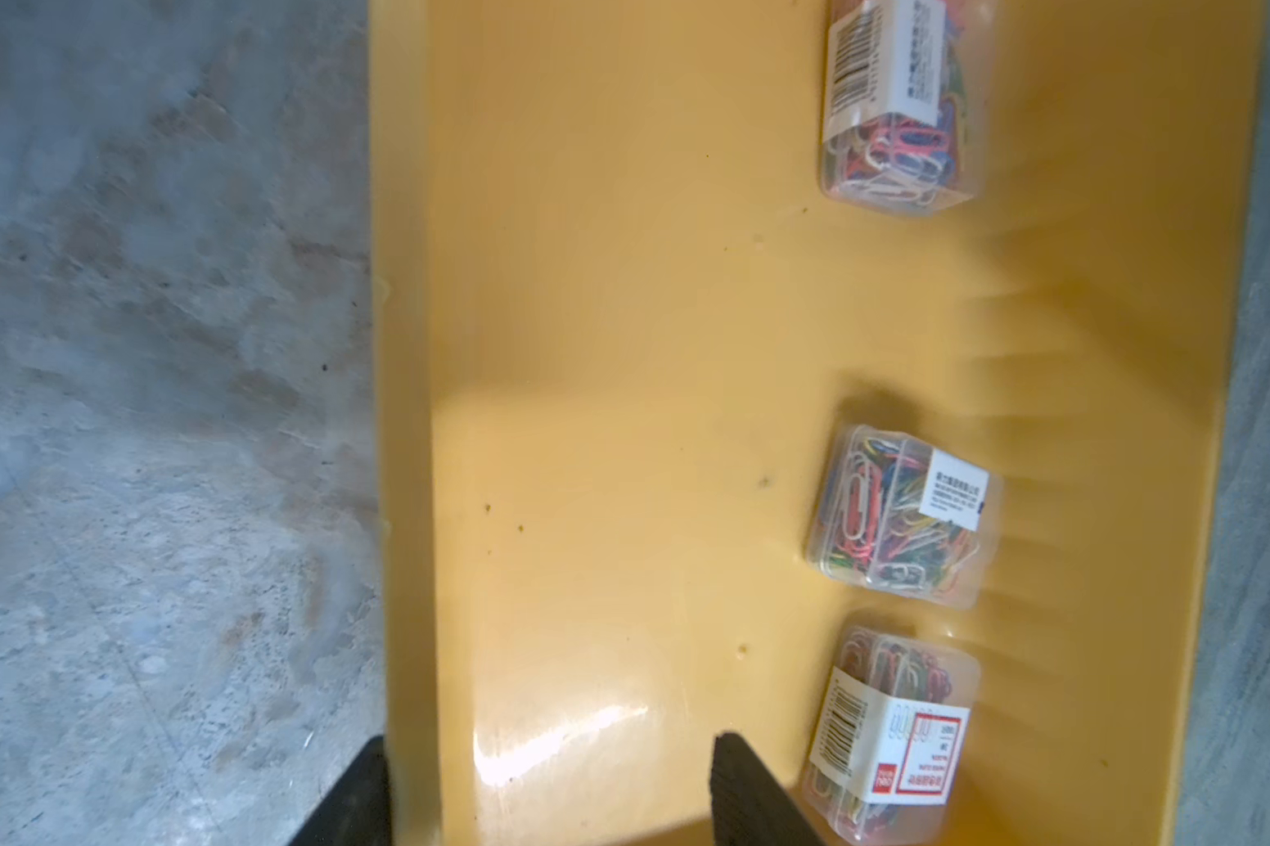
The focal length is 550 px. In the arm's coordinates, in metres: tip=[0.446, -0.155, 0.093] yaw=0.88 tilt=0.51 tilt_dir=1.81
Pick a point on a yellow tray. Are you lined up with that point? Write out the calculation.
Yellow tray: at (640, 318)
Going straight down, the gripper lands at: (478, 604)
Error right in the picture ≈ 0.051 m
Error up in the picture ≈ 0.081 m
Picture right, in the arm's axes = (cos(yaw), sin(yaw)) = (cos(0.88), sin(0.88)) = (0.637, 0.771)
Picture up, in the arm's axes = (-sin(yaw), cos(yaw)) = (-0.771, 0.637)
Move = error right × picture right + error up × picture up = 0.051 × (0.637, 0.771) + 0.081 × (-0.771, 0.637) = (-0.030, 0.091) m
Target = tip + move = (0.446, -0.155) + (-0.030, 0.091) = (0.416, -0.064) m
Length of the move = √((-0.030)² + 0.091²) = 0.096 m
Lined up (within 0.02 m)? 0.096 ≥ 0.02, so no
